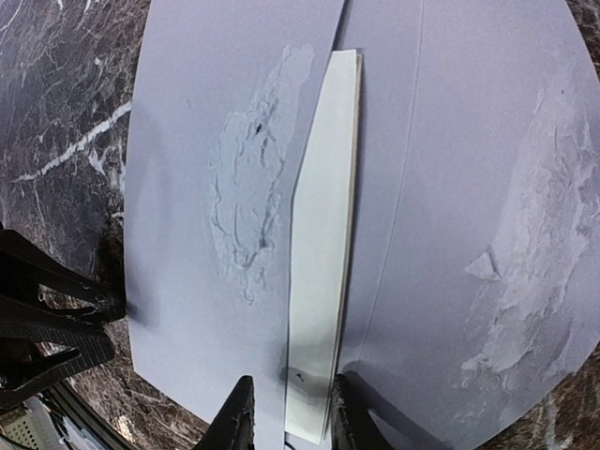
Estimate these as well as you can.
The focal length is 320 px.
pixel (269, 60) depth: 9.0 centimetres.
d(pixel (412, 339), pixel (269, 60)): 9.2 centimetres.
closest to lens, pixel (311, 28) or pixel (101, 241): Pixel (311, 28).
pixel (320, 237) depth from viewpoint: 9.0 centimetres.
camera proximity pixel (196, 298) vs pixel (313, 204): Pixel (313, 204).
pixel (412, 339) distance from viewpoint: 8.2 centimetres.
